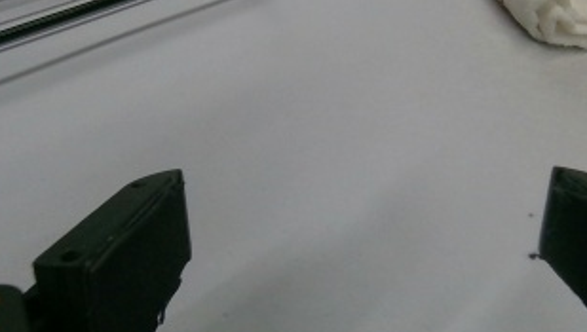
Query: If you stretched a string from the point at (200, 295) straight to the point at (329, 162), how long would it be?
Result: 6.7 centimeters
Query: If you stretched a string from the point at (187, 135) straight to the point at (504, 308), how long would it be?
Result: 13.1 centimeters
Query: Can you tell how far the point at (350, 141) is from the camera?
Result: 16.7 centimeters
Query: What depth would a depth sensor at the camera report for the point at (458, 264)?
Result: 13.8 centimeters
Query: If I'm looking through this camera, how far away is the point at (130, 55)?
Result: 19.2 centimeters
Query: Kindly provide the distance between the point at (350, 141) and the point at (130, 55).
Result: 10.8 centimeters
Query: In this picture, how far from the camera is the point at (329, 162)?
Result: 16.1 centimeters
